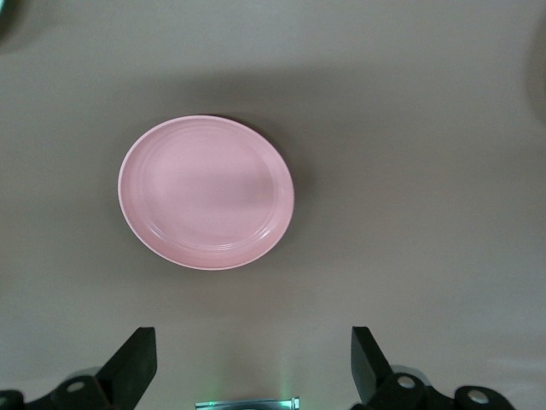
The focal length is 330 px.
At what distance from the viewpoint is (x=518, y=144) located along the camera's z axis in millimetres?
395

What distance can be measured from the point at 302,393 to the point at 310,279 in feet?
0.892

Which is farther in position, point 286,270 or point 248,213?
point 286,270

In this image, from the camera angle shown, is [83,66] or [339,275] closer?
[83,66]

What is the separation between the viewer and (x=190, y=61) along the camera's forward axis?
0.331 meters

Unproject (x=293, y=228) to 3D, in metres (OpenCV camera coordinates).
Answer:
(0.024, 0.026, 0.434)

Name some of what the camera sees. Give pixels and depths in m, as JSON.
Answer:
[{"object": "pink plate", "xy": [205, 191], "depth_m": 0.398}]

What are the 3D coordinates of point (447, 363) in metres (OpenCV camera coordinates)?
(0.310, 0.279, 0.591)

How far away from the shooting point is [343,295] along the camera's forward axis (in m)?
0.494

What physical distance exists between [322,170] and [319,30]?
5.89 inches

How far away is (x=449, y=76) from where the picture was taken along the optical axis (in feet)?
1.155

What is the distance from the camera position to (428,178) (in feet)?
1.343

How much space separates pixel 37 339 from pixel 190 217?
1.089 ft

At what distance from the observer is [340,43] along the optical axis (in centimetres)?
33.1

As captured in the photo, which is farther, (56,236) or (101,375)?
(56,236)

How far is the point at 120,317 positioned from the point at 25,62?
34.8cm

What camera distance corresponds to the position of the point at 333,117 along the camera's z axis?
14.43 inches

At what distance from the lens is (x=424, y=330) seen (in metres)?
0.544
